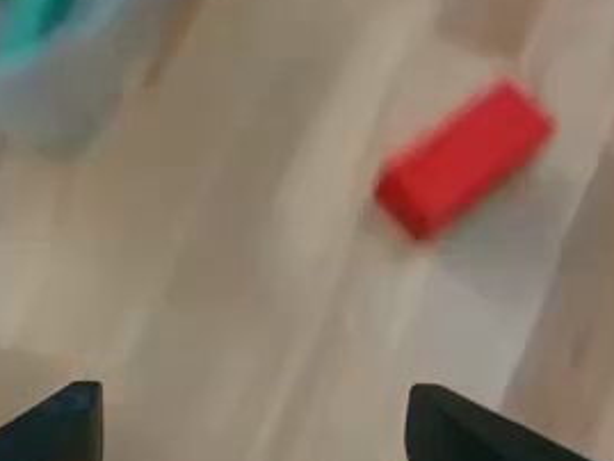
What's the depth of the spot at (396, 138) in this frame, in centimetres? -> 31.6 centimetres.
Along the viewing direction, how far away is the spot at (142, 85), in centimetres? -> 31.6 centimetres.
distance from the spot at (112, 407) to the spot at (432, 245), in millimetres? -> 139 millimetres.
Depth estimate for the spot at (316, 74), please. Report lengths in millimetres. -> 323 millimetres.
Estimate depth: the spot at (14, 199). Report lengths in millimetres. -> 294 millimetres.
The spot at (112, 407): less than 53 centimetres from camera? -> Yes.
